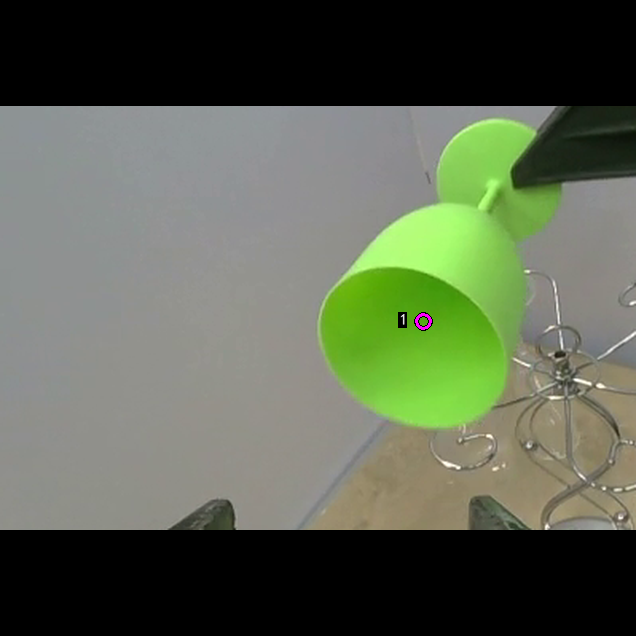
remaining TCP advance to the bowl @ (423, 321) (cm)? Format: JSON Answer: {"estimate_cm": 13.9}
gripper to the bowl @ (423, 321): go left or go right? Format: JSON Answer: {"estimate": "right"}
